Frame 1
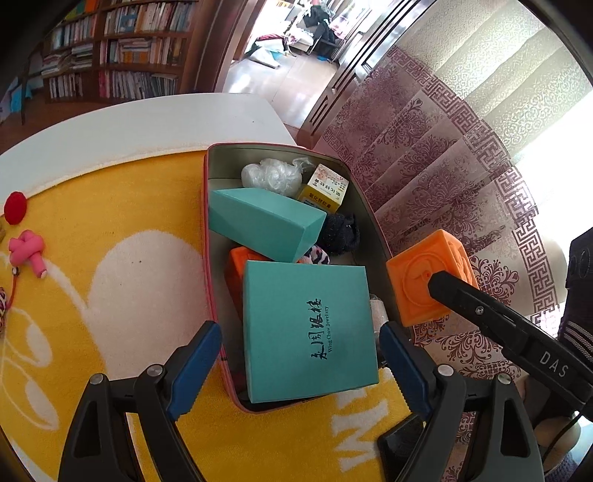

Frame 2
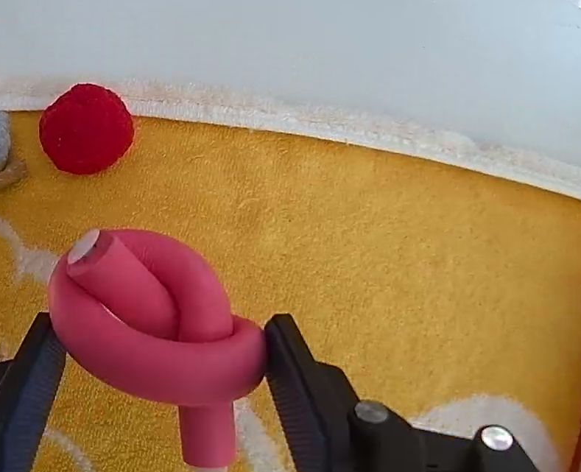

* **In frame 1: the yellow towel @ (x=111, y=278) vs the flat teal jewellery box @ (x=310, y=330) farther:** The yellow towel.
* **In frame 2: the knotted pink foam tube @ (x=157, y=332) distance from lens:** 4.2 in.
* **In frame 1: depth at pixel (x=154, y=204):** 8.2 in.
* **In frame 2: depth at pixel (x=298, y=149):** 8.3 in.
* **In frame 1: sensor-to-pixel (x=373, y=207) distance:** 18.7 in.
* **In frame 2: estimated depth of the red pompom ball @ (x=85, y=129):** 6.7 in.
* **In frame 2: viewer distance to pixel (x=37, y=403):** 3.2 in.
